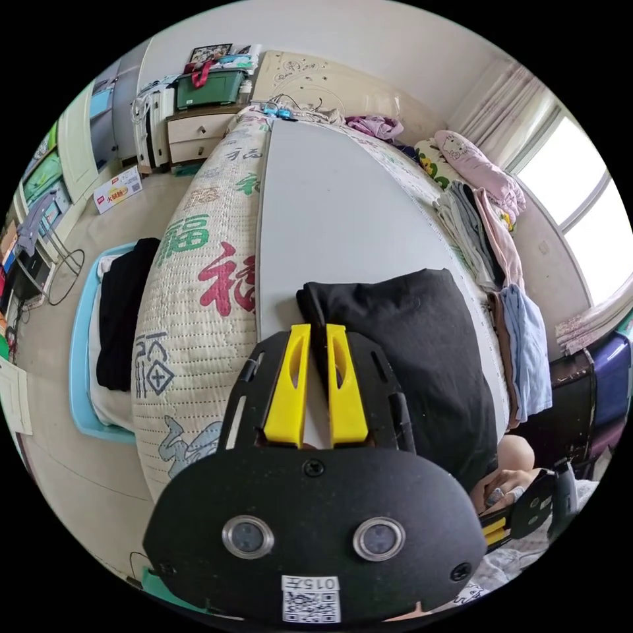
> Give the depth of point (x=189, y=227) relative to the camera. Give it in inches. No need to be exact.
~9 in.
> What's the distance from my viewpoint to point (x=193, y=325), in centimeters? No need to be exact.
~17 cm.
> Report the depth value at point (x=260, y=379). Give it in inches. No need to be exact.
~3 in.
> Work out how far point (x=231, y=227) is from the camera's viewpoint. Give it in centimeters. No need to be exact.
~25 cm.
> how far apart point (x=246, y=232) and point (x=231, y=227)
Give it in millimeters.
~31 mm.
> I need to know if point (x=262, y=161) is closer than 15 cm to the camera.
No.
